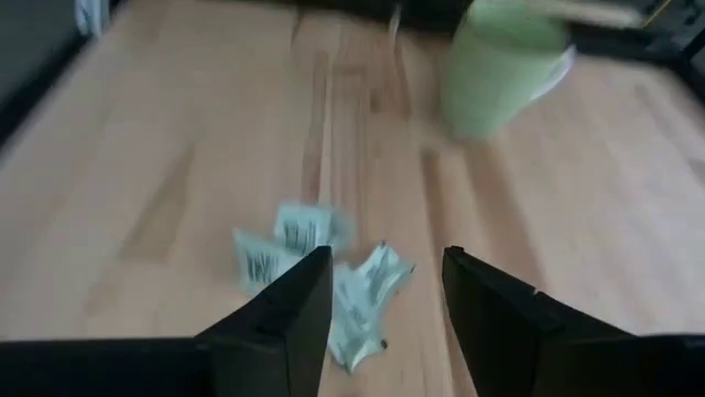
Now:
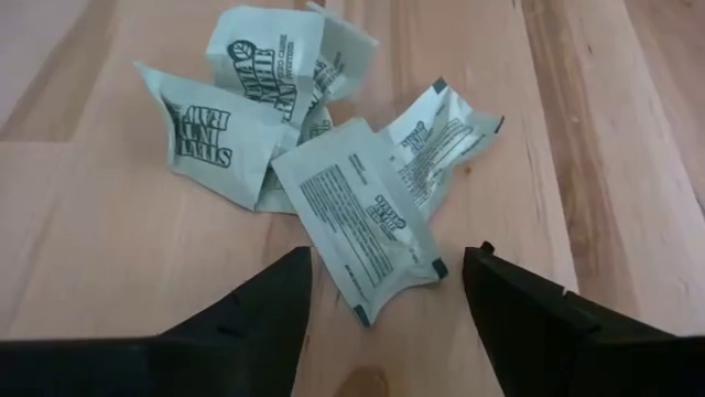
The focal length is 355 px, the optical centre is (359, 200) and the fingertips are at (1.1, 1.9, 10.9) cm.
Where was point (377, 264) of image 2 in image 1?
[353, 342]
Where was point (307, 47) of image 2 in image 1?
[322, 228]
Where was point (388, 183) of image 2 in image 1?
[358, 299]
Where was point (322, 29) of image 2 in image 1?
[329, 219]
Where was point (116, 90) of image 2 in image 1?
[193, 231]
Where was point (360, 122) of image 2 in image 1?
[345, 265]
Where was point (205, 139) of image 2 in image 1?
[263, 272]
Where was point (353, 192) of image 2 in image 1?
[341, 303]
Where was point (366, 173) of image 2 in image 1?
[347, 293]
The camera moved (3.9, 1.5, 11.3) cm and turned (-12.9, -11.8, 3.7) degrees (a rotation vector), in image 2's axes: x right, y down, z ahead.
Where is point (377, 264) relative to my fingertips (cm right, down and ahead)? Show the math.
Match in image 1: (353, 342)
Lens distortion: small
With the camera's turn undone = (353, 342) rotated by (12.9, 11.8, -3.7) degrees = (432, 255)
Shift in x = 432 - 377 = 55 px
Pixels from centre = 432 - 359 = 73 px
Depth = (focal length * move right - pixels from centre * move ahead) / shift = (355 * 3.9 - 73 * 11.3) / 55 = (1384.5 - 824.9) / 55 = 559.6 / 55 = 10.2 cm
Right of the camera = (x - centre x) * depth / focal length = (377 - 359) * 10.2 / 355 = 0.5 cm
Down from the camera = (y - centre y) * depth / focal length = (264 - 200) * 10.2 / 355 = 1.8 cm
Offset = (right, down, depth) - fingertips = (0.5, 1.8, 10.2) - (1.1, 1.9, 10.9) = (-0.6, -0.1, -0.7) cm
Between the fingers? yes
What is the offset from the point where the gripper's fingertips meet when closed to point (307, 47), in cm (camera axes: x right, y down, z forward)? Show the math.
Match in image 1: (322, 228)
Lens distortion: small
With the camera's turn undone = (322, 228) rotated by (12.9, 11.8, -3.7) degrees = (395, 147)
Shift in y = 147 - 47 = 100 px
Pixels from centre = 147 - 200 = -53 px
Depth = (focal length * move down - pixels from centre * move ahead) / shift = (355 * 1.5 - (-53) * 11.3) / 100 = (532.5 - (-598.9)) / 100 = 1131.4 / 100 = 11.3 cm
Right of the camera = (x - centre x) * depth / focal length = (307 - 359) * 11.3 / 355 = -1.7 cm
Down from the camera = (y - centre y) * depth / focal length = (47 - 200) * 11.3 / 355 = -4.9 cm
Offset = (right, down, depth) - fingertips = (-1.7, -4.9, 11.3) - (1.1, 1.9, 10.9) = (-2.8, -6.8, 0.4) cm
Between the fingers? no
